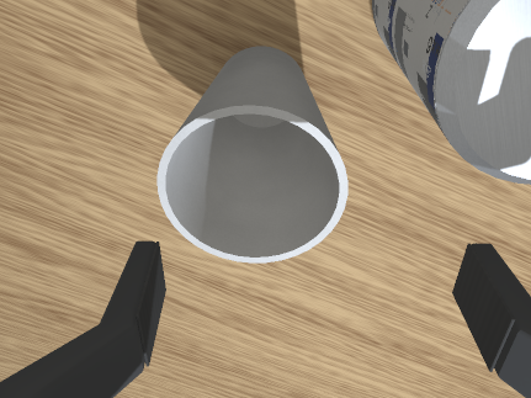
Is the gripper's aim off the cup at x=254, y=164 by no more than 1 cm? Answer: no
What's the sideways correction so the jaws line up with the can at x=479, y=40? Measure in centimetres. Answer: About 4.1 cm right.
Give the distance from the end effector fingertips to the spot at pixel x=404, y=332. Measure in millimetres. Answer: The fingertips are 251 mm from the spot at pixel x=404, y=332.
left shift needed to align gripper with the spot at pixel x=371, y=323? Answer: no
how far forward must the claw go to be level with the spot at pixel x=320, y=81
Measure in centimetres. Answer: Looks like 13.4 cm.
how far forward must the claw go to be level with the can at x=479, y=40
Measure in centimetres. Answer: The can at x=479, y=40 is 2.4 cm ahead.
